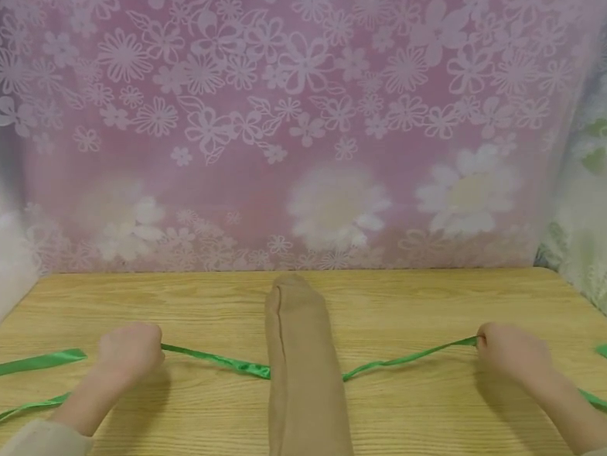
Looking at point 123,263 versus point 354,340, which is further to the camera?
point 123,263

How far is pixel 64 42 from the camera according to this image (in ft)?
1.57

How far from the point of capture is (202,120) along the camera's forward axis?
1.847 feet

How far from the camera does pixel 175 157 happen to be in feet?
1.93

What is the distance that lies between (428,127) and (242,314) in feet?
1.46

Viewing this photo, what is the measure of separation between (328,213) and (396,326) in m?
0.24

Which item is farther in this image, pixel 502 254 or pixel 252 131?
pixel 502 254

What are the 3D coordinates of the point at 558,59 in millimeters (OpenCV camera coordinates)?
(351, -258, 533)

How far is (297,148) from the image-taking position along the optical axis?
1.905 feet

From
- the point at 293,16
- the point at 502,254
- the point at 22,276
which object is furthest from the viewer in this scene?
the point at 502,254

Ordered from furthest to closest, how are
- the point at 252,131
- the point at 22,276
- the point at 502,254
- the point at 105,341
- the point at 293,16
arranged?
the point at 502,254, the point at 22,276, the point at 252,131, the point at 293,16, the point at 105,341

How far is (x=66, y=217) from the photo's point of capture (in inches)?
24.94

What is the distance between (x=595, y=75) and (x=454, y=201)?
0.30m

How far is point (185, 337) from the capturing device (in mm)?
569

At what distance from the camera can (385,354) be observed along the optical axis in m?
0.54

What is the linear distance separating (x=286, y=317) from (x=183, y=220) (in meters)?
0.26

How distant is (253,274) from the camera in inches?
27.64

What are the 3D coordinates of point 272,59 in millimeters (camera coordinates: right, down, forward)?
(-44, -262, 526)

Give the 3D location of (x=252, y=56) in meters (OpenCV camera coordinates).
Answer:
(-0.072, -0.266, 0.522)

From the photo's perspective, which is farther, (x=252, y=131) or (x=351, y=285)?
(x=351, y=285)

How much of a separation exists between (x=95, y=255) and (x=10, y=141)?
0.820 feet

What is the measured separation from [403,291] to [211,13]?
0.57 m

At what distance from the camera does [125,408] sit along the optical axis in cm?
45.5
